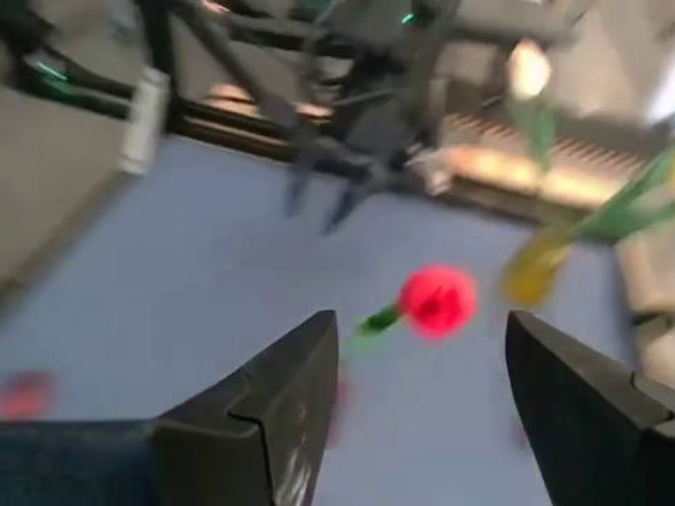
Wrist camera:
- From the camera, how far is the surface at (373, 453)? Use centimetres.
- 45.1 centimetres
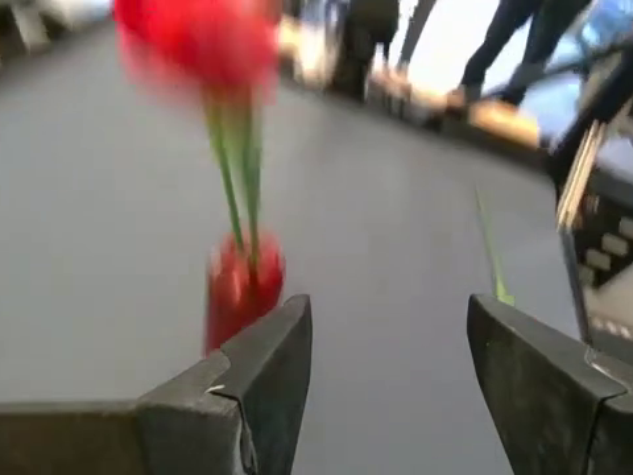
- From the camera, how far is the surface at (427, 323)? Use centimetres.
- 42.4 centimetres
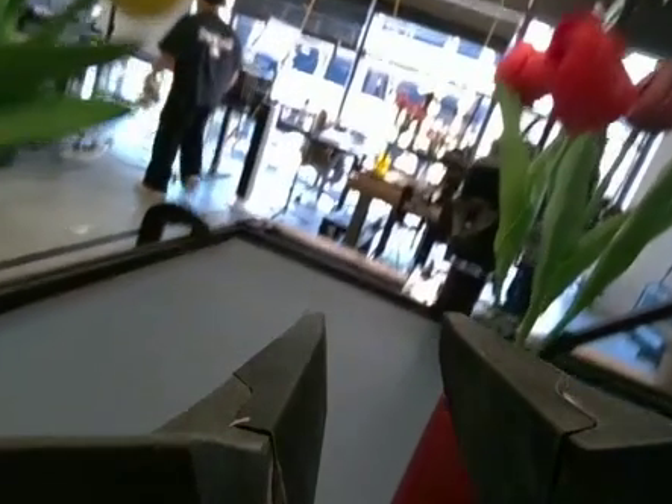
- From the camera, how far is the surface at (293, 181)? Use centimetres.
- 441.7 centimetres
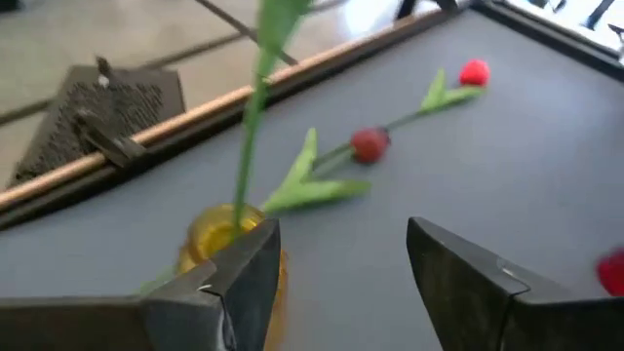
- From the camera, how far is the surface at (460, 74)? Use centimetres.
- 44.5 centimetres
